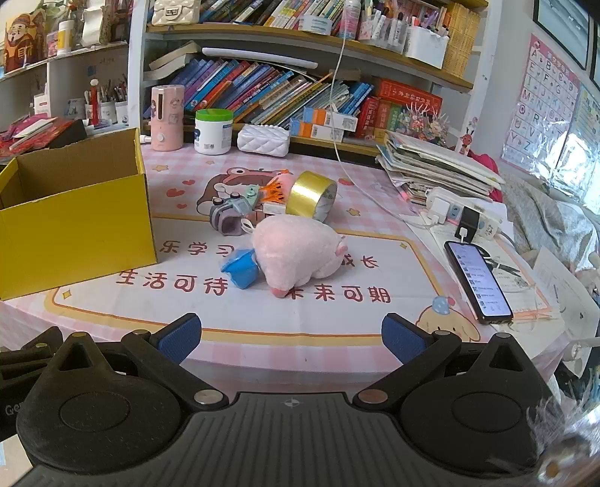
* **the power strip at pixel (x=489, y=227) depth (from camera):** 46.7 centimeters.
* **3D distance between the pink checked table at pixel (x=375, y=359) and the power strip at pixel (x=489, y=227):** 41.4 centimeters.
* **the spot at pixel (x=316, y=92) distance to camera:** 68.1 centimeters.
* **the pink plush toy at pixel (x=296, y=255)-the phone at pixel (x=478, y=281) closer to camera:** The pink plush toy.
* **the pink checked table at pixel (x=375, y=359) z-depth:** 25.7 centimeters.
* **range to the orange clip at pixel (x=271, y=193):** 43.7 centimeters.
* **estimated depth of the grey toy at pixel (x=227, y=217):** 35.7 centimeters.
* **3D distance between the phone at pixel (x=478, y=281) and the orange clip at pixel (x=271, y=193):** 35.0 centimeters.
